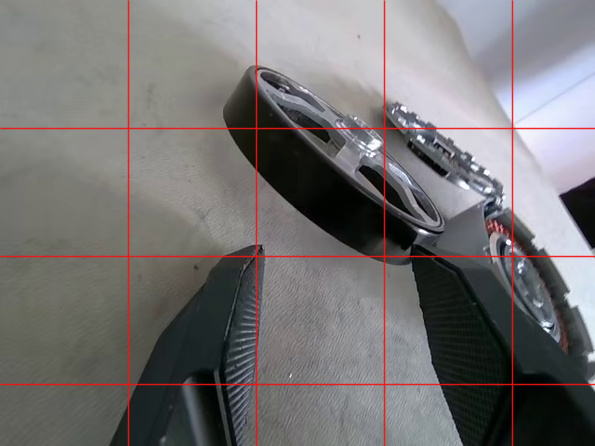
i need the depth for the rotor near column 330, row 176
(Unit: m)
0.095
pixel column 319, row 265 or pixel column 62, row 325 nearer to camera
pixel column 62, row 325
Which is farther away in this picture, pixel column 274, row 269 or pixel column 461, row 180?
pixel column 461, row 180
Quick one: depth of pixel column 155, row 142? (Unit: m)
0.109
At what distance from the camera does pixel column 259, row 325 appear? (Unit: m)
0.100
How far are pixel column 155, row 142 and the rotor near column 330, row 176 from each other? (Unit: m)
0.054
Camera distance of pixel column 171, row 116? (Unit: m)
0.118
